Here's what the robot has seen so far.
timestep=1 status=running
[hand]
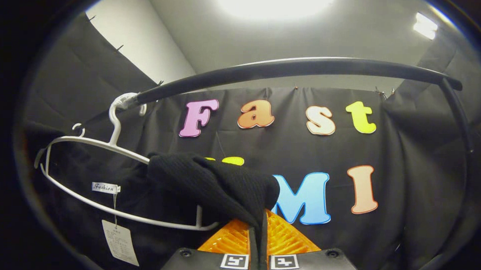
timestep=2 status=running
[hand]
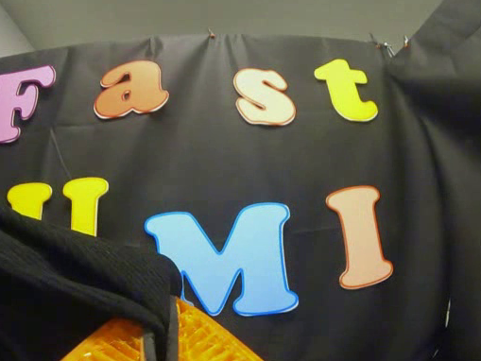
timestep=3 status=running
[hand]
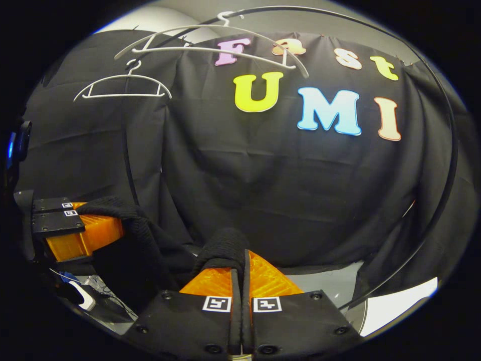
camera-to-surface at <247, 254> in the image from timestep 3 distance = 12.5 cm
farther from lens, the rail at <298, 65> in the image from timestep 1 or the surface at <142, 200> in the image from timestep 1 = the surface at <142, 200> in the image from timestep 1
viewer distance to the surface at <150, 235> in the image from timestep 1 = 11.9 cm
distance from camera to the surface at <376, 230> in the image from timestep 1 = 42.9 cm
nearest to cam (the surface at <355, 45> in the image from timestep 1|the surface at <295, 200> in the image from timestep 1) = the surface at <295, 200> in the image from timestep 1
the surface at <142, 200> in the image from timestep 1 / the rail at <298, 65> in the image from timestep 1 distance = 21.7 cm
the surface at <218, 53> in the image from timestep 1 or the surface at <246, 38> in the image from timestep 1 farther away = the surface at <218, 53> in the image from timestep 1
